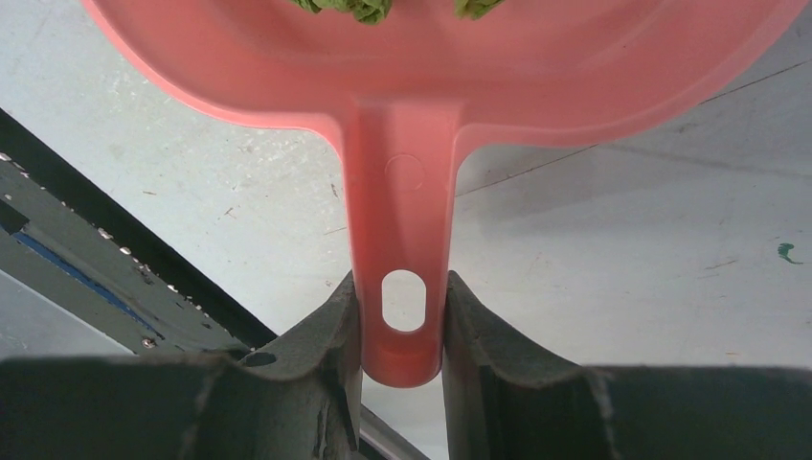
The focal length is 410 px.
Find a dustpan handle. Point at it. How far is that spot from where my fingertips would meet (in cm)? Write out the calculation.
Where the fingertips would meet: pixel (405, 277), depth ≈ 14.9 cm
Dustpan handle: pixel (398, 163), depth ≈ 9.6 cm
Ahead = object depth - fingertip depth = 9.6 - 14.9 = -5.3 cm
Right of the fingertips ≈ -0.1 cm
Down from the fingertips ≈ -3.2 cm
Distance = √(ahead² + right² + down²) = √((-5.3)² + (-0.1)² + (-3.2)²) = 6.2 cm
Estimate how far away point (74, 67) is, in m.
0.15
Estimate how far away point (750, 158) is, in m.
0.12
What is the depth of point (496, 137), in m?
0.09
